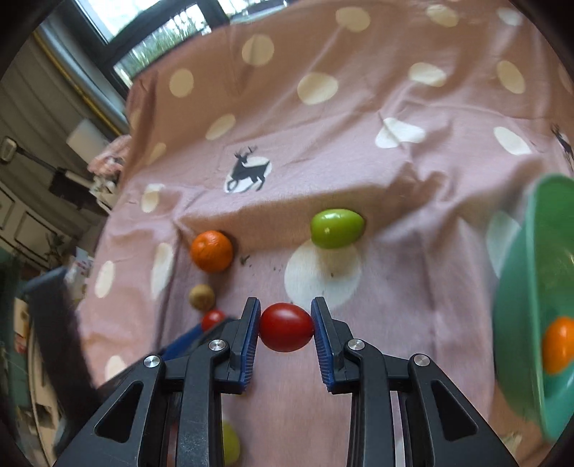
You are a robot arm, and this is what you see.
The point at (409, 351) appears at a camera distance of 12.8 cm.
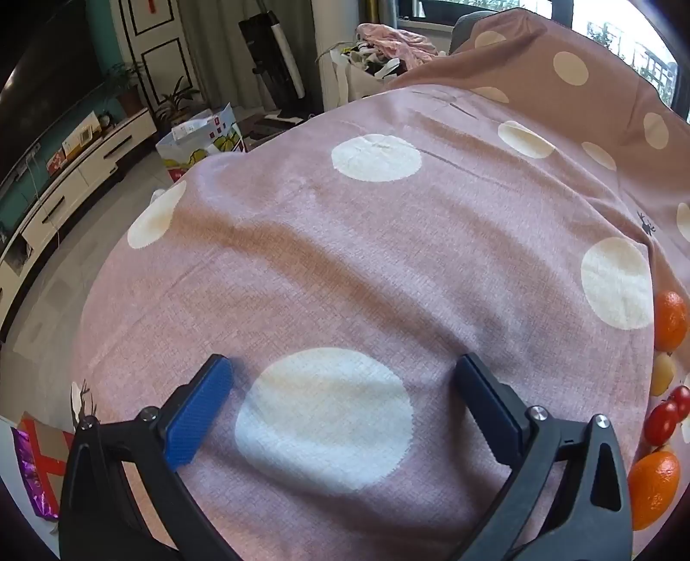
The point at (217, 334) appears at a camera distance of 11.0 cm.
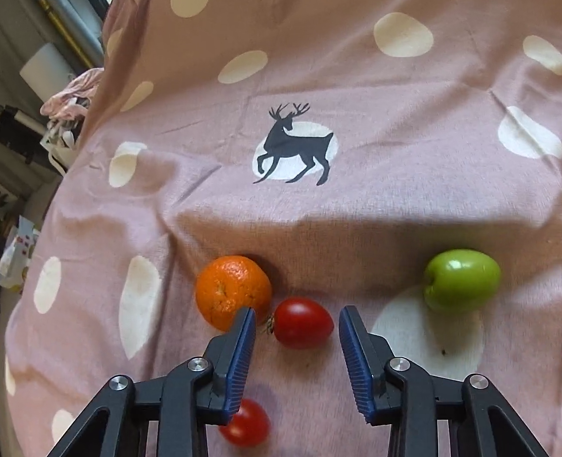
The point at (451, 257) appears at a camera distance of 11.3 cm.
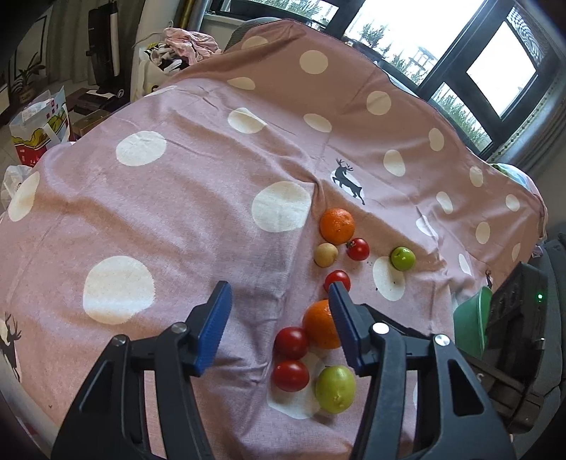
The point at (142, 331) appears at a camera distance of 12.2 cm.
